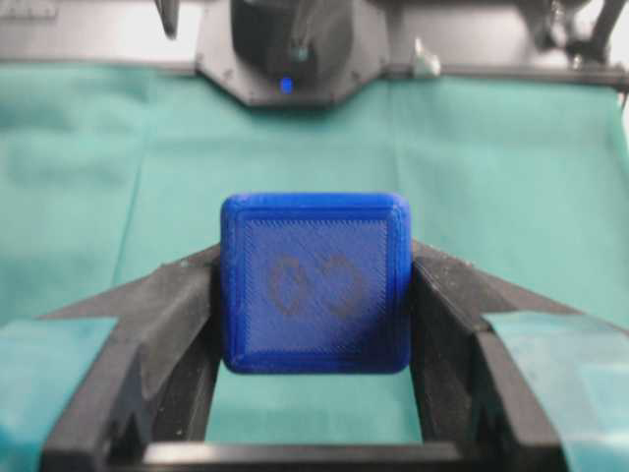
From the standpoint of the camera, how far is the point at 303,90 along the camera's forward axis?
615mm

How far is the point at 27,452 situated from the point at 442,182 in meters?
0.525

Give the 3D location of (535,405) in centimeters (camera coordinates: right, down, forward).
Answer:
(3.3, 2.4, 8.8)

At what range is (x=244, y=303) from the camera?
0.138 metres

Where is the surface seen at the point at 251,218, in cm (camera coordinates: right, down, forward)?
(-1.2, -0.3, 13.7)

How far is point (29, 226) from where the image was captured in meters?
0.535

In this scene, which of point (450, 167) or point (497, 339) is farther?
point (450, 167)

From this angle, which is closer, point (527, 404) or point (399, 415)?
point (527, 404)

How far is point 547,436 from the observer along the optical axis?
80mm

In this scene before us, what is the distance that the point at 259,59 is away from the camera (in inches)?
24.37

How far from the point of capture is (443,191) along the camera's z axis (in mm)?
570

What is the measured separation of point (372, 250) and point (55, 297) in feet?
1.378

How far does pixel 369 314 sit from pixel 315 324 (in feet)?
0.039

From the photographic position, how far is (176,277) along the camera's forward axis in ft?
0.421

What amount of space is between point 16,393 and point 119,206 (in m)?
0.480

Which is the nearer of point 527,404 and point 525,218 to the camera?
point 527,404

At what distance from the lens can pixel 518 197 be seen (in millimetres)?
568
